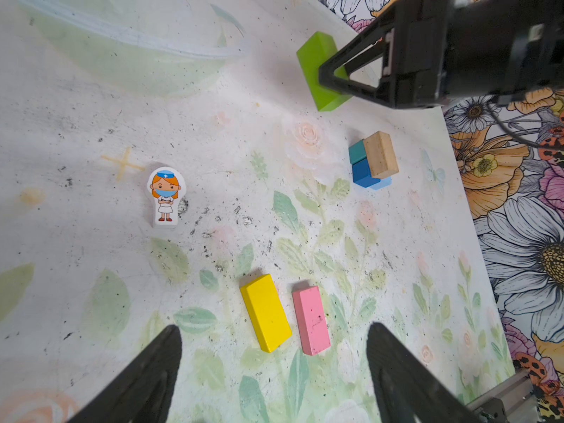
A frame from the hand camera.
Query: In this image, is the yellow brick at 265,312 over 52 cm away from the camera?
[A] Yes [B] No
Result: B
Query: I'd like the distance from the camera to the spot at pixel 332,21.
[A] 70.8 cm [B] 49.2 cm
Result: B
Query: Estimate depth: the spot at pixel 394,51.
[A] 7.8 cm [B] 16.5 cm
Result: B
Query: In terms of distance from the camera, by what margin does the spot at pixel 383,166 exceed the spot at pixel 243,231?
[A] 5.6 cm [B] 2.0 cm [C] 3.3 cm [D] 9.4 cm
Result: D
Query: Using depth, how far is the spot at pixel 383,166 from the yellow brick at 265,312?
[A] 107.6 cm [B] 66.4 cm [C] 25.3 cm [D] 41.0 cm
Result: C
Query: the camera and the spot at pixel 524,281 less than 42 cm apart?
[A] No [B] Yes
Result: A
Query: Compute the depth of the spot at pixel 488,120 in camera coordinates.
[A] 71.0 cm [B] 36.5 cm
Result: A
